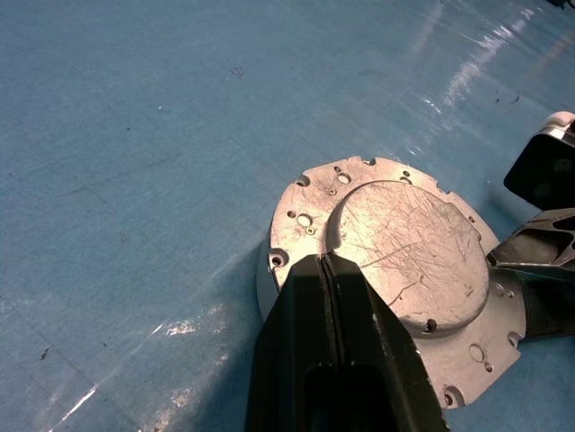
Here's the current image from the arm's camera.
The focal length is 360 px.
<question>Estimate how far from the lens point x=14, y=212 is. Use meters. No need to be exact. Format: JSON</question>
<answer>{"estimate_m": 0.13}</answer>
<question>depth of the lid at x=410, y=252
Use meters. No need to be exact. Format: JSON</question>
<answer>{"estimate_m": 0.11}</answer>
<question>dist point x=497, y=249 to point x=324, y=307, in meters? No need to be exact. Format: JSON</question>
<answer>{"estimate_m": 0.09}</answer>
<question>How far from the camera would you say point x=427, y=70 is, in meters? No need to be exact. Format: JSON</question>
<answer>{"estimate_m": 0.31}</answer>
<question>What's the distance between the lid at x=410, y=252 and point x=309, y=232, in meters? No need to be exact. Format: JSON</question>
<answer>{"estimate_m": 0.03}</answer>
<question>Between point x=356, y=311 and point x=252, y=274, how far is it, in meters? No need to be exact. Format: JSON</question>
<answer>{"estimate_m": 0.08}</answer>
<question>Could you work out the distance between point x=427, y=70 and point x=14, y=212, in meters? No need to be exact. Format: JSON</question>
<answer>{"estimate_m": 0.32}</answer>
